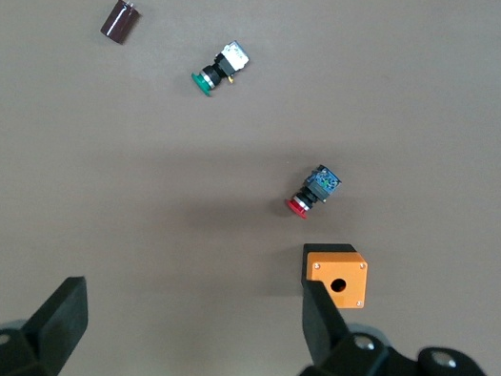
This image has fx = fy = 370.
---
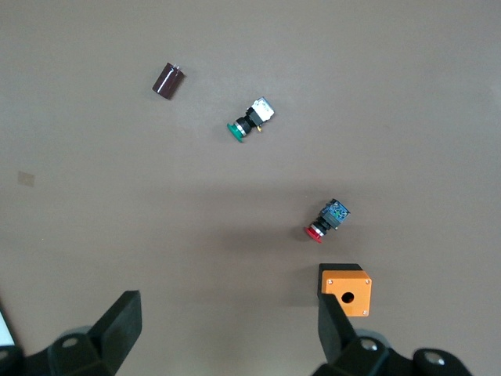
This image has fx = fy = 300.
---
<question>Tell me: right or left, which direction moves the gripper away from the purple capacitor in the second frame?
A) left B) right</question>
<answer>B</answer>
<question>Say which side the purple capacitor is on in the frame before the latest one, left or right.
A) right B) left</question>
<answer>B</answer>
